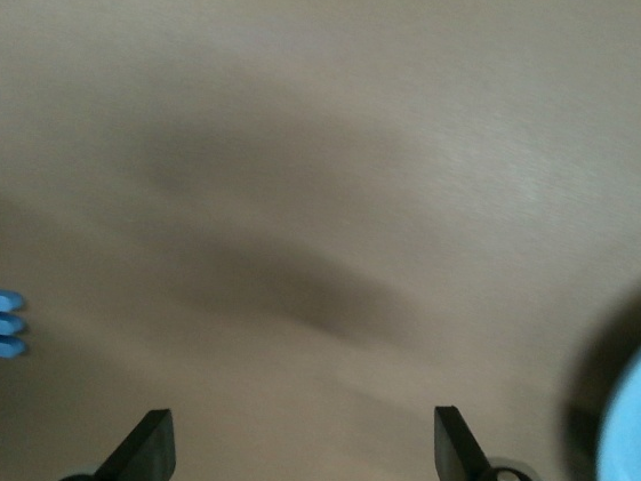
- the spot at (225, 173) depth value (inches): 9
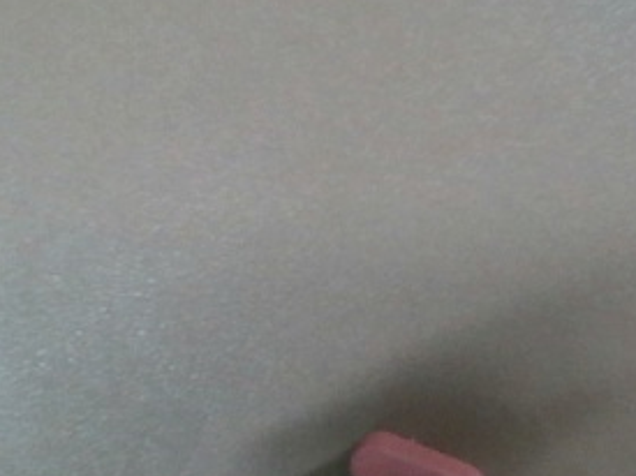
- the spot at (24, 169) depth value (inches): 7
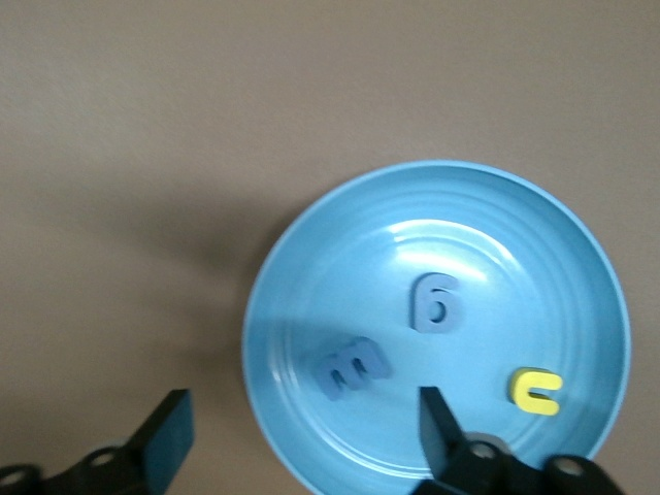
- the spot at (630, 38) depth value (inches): 8
